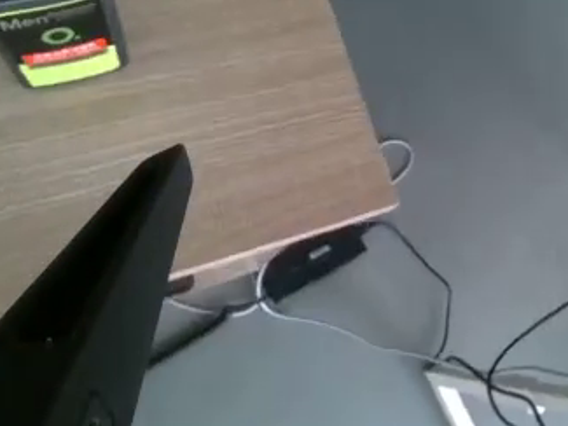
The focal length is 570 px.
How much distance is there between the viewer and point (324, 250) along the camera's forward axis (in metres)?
1.127

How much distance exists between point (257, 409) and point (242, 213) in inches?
31.03

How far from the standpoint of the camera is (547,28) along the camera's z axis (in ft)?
4.384

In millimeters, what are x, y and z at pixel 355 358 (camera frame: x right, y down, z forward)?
(144, 286, 1125)

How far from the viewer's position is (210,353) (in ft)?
3.537

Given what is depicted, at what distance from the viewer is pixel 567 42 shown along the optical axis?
1341 millimetres

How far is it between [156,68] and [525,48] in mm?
1185

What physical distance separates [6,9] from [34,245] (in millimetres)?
137

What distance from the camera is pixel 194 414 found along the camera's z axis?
1.060 meters

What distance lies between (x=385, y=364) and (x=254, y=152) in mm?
850

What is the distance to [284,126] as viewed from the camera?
1.301 feet

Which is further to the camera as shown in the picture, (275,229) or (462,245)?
(462,245)

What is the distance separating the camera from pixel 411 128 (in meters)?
1.227

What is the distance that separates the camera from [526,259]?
4.030ft

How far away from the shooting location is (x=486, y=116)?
49.85 inches

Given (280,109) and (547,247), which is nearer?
(280,109)

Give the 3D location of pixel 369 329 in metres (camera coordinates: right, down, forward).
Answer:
(0.174, 0.232, 1.137)

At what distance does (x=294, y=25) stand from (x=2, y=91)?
191mm

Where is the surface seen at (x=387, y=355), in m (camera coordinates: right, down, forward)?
(0.210, 0.285, 1.138)

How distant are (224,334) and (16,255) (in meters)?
0.761

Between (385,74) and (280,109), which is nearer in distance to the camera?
(280,109)
